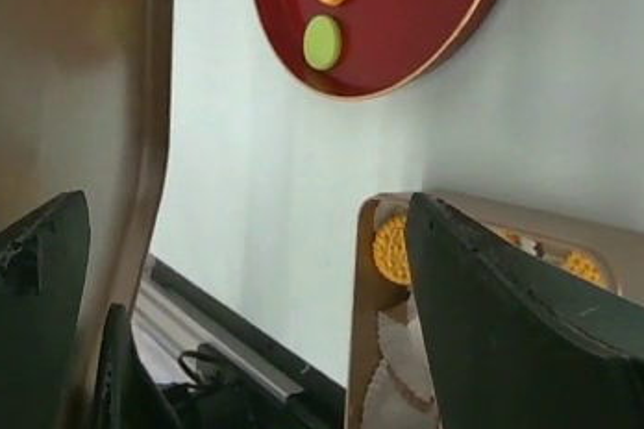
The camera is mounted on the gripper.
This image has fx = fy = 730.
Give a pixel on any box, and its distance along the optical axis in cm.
(x=643, y=269), 34.4 cm
